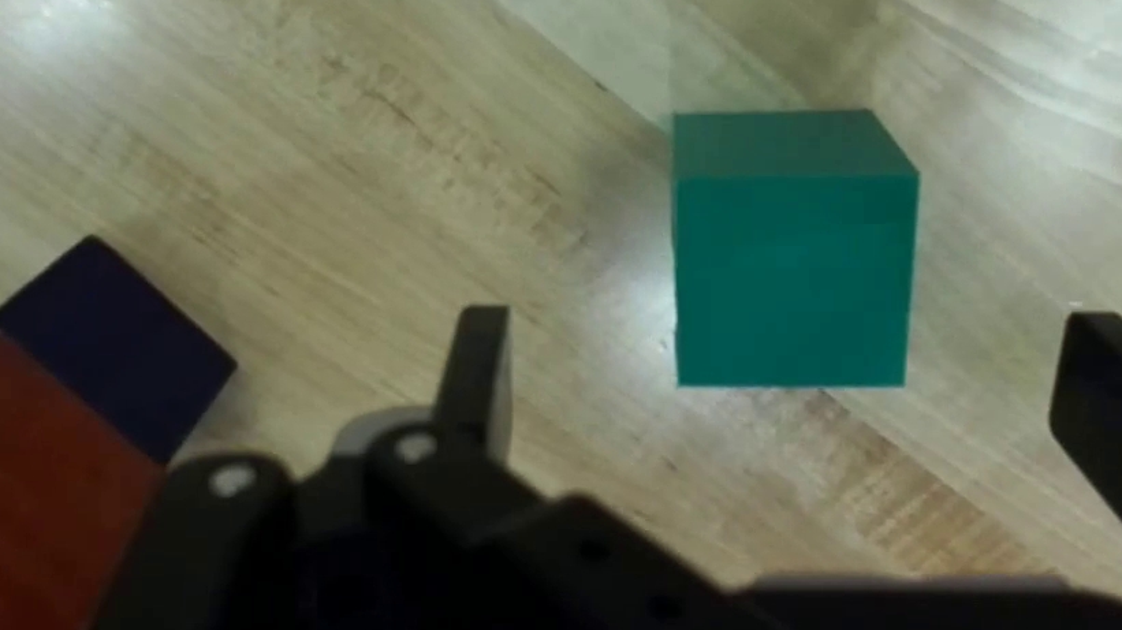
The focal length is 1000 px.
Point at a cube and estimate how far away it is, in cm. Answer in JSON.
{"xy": [791, 276], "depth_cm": 18.5}
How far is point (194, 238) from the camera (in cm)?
24.6
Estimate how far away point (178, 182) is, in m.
0.239
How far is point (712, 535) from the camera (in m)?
0.271
